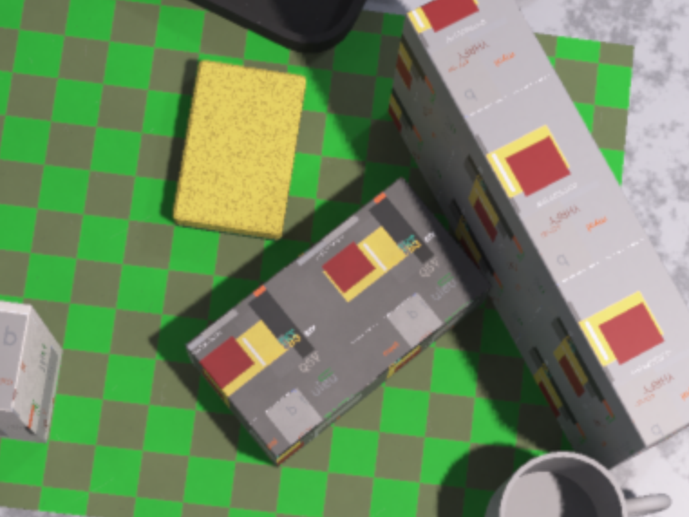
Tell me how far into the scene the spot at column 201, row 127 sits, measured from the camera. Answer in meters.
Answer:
1.3 meters
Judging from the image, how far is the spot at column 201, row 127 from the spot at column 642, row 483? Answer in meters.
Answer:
0.4 meters
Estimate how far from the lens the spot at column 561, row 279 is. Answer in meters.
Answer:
1.1 meters
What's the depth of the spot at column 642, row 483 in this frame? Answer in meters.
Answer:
1.3 meters
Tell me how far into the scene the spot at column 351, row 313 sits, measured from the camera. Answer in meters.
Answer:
1.3 meters
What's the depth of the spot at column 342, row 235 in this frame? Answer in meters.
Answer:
1.3 meters
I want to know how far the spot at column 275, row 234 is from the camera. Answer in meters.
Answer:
1.3 meters
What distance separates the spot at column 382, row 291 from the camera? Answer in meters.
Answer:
1.3 meters
